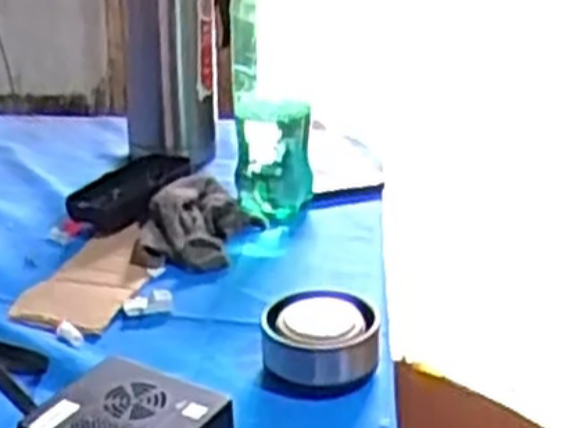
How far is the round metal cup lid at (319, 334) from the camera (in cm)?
59.7
